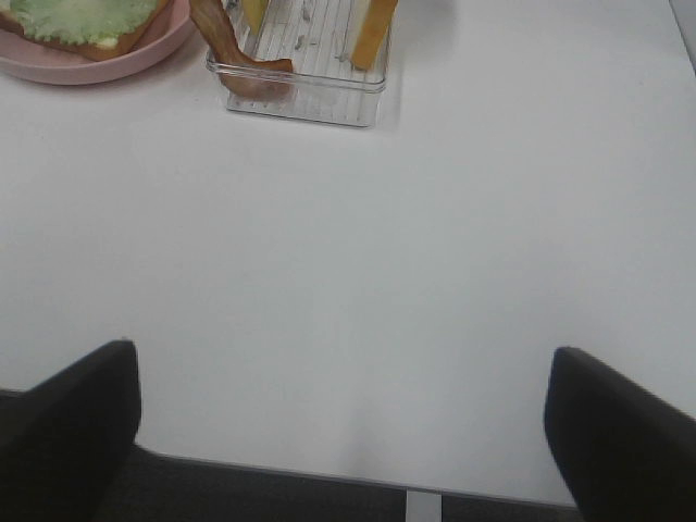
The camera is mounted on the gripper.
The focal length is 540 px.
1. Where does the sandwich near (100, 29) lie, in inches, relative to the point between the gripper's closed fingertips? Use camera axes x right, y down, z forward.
-7.6, -7.7, 12.1
